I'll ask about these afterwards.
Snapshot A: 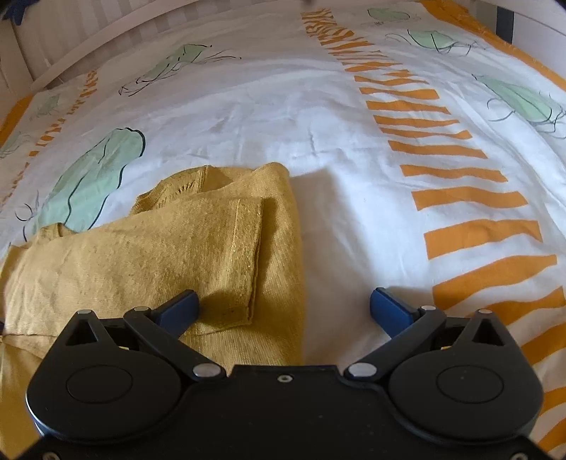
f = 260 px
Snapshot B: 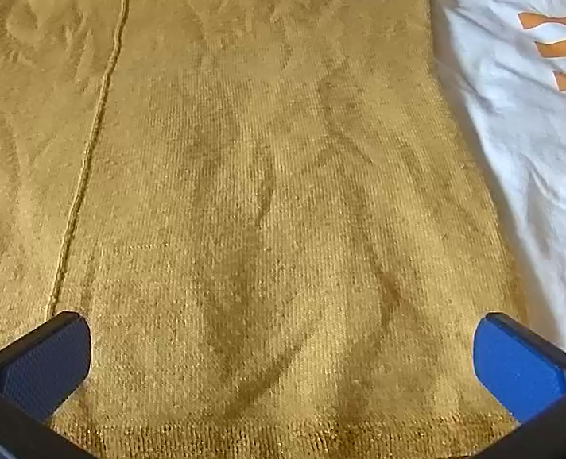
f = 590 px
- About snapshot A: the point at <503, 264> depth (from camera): 104 millimetres
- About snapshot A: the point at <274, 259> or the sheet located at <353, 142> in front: the point at <274, 259>
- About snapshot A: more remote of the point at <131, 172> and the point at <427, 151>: the point at <131, 172>
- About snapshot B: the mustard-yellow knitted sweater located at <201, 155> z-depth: 263 millimetres
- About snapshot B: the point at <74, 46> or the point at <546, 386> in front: the point at <546, 386>
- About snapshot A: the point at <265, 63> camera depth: 344 millimetres
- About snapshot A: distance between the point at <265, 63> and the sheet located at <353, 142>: 257 millimetres
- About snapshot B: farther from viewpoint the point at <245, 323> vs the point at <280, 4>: the point at <280, 4>
